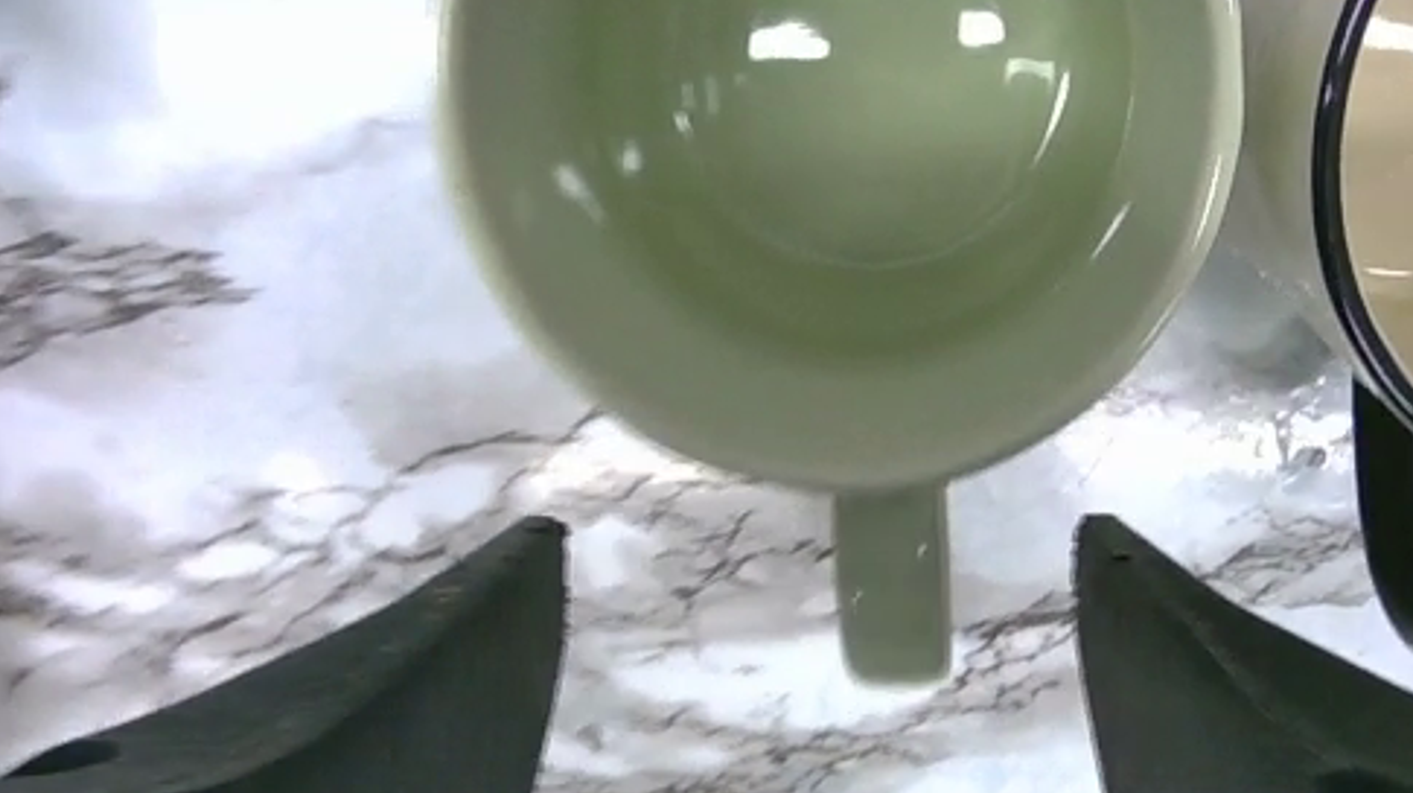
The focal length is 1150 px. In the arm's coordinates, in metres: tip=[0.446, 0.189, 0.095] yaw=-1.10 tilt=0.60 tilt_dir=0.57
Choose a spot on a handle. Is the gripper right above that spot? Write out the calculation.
Handle: at (892, 532)
Where the gripper would land: (817, 545)
Offset right in the image ≈ 0.010 m
Offset up in the image ≈ 0.002 m
Image right, in the arm's axes = (cos(yaw), sin(yaw)) = (cos(-1.10), sin(-1.10)) = (0.454, -0.891)
Image up, in the arm's axes = (-sin(yaw), cos(yaw)) = (0.891, 0.454)
Move = offset right × image right + offset up × image up = 0.010 × (0.454, -0.891) + 0.002 × (0.891, 0.454) = (0.006, -0.008) m
Goal = tip + move = (0.446, 0.189) + (0.006, -0.008) = (0.452, 0.181) m
Distance to move = √(0.006² + (-0.008)²) = 0.010 m
Lined up (within 0.02 m)? 0.010 < 0.02, so yes
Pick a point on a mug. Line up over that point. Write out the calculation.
Mug: at (846, 88)
Where the gripper would land: (817, 545)
Offset right in the image ≈ 0.000 m
Offset up in the image ≈ 0.056 m
Image right, in the arm's axes = (cos(yaw), sin(yaw)) = (cos(-1.10), sin(-1.10)) = (0.454, -0.891)
Image up, in the arm's axes = (-sin(yaw), cos(yaw)) = (0.891, 0.454)
Move = offset right × image right + offset up × image up = 0.000 × (0.454, -0.891) + 0.056 × (0.891, 0.454) = (0.050, 0.025) m
Goal = tip + move = (0.446, 0.189) + (0.050, 0.025) = (0.496, 0.214) m
Distance to move = √(0.050² + 0.025²) = 0.056 m
Lined up already (within 0.02 m)? 0.056 ≥ 0.02, so no
